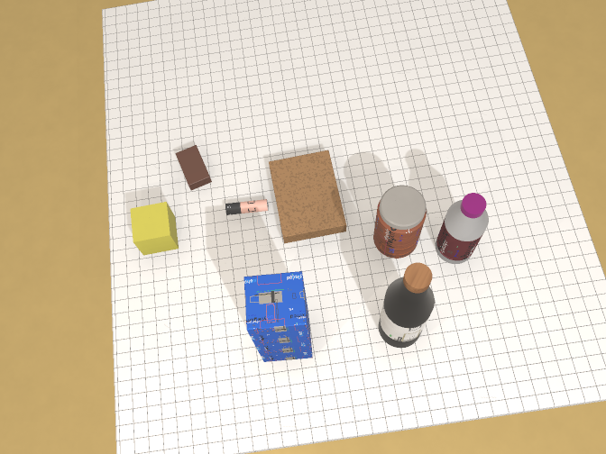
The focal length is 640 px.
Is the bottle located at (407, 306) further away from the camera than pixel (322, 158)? nope
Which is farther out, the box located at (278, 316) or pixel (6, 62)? pixel (6, 62)
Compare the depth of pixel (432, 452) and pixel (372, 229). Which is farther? pixel (432, 452)
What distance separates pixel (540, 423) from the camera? ~62.8 in
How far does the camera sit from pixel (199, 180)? ~39.7 in
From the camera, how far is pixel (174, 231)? ~38.4 in
